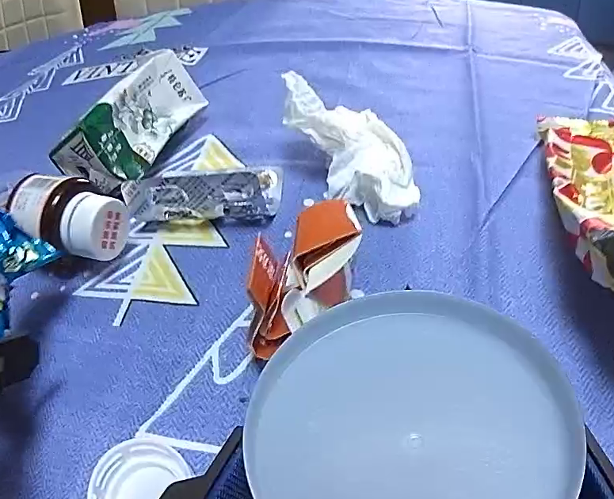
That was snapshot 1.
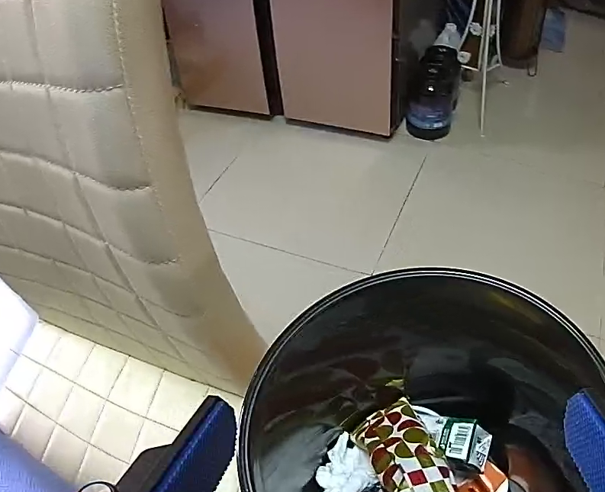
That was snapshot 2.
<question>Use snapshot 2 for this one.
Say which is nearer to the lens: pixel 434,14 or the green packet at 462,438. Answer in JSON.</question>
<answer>{"estimate": "green packet at 462,438"}</answer>
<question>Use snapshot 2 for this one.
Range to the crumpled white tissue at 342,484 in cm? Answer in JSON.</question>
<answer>{"estimate_cm": 36.3}</answer>
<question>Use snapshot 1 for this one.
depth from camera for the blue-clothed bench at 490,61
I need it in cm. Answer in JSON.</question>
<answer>{"estimate_cm": 37.6}</answer>
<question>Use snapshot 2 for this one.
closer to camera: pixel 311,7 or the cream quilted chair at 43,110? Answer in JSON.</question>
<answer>{"estimate": "cream quilted chair at 43,110"}</answer>
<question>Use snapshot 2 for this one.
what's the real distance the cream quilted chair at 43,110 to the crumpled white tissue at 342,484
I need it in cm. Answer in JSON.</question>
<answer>{"estimate_cm": 36.6}</answer>
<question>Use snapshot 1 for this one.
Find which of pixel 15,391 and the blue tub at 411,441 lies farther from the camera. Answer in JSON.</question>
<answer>{"estimate": "pixel 15,391"}</answer>
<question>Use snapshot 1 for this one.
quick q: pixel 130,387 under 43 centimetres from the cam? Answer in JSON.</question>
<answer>{"estimate": true}</answer>
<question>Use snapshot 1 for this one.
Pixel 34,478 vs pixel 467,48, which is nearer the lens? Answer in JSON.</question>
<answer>{"estimate": "pixel 34,478"}</answer>
